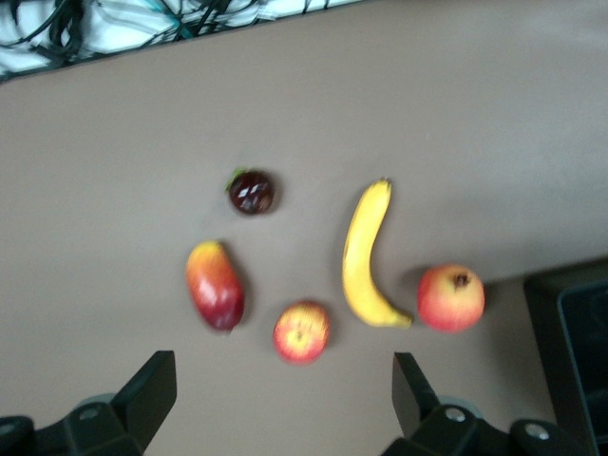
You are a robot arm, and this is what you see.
How far is the apple seen at [301, 332] displaced sideways from the gripper fingers in centimetres?
=> 0.3 centimetres to the right
What's the approach-axis offset to the apple seen at [301, 332] from the fingertips in centimetres?
=> 27.4 centimetres
